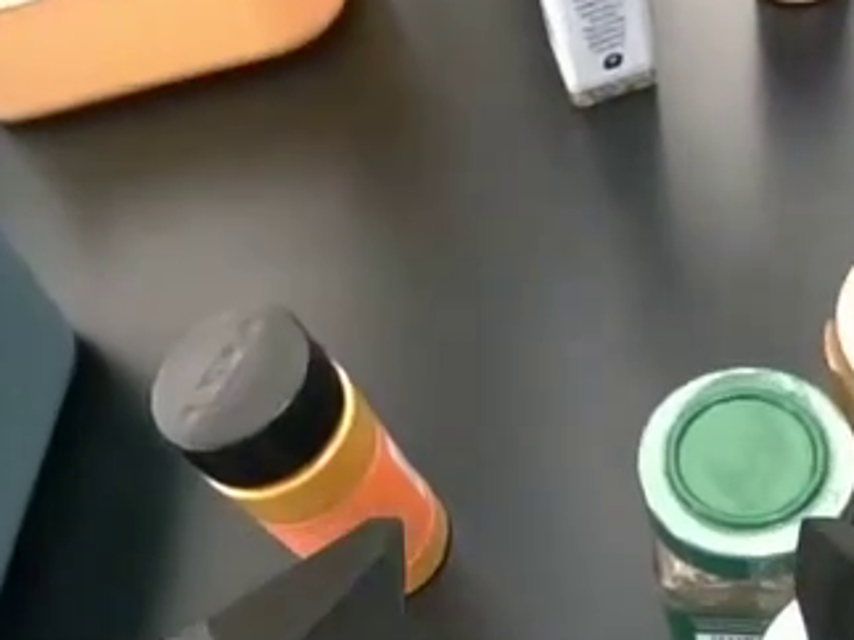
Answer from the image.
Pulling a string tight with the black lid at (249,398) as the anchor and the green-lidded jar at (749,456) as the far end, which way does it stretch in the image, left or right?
right

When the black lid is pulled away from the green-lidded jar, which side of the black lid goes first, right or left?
left

